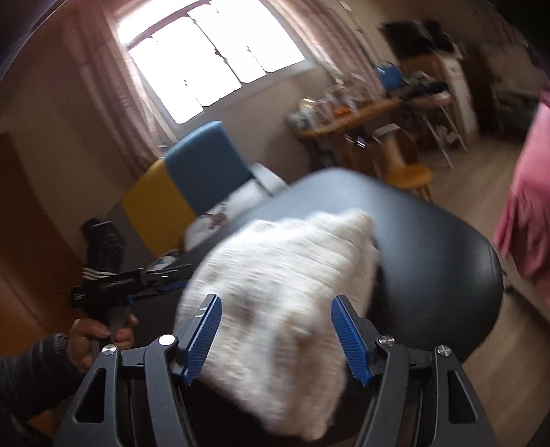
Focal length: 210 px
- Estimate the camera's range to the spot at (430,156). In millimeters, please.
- Approximately 1156 millimeters
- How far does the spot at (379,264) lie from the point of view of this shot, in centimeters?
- Approximately 25.4 centimeters
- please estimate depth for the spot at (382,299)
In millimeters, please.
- Approximately 216 millimeters
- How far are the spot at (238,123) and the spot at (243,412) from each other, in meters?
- Approximately 1.400 meters
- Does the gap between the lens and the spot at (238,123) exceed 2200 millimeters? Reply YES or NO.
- NO
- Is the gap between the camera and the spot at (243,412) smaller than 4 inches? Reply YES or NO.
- NO
